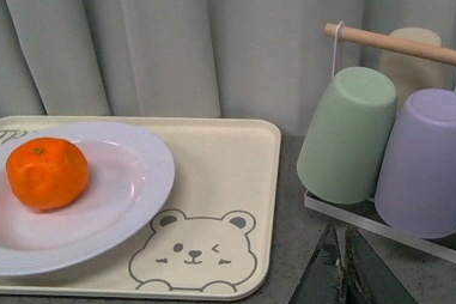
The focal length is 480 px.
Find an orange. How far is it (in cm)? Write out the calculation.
Pixel: (47, 169)
Edges: (47, 138), (47, 210)
Size in the image = 210 - 138 = 72 px
Actual size ≈ 7.3 cm
Distance = focal length × actual size / size in the image = 480 × 7.3 / 72 = 48.7 cm
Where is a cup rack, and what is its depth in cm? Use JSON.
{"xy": [451, 249], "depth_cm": 44.0}
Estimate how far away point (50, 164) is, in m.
0.47
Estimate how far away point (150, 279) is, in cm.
42.2
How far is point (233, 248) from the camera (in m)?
0.45
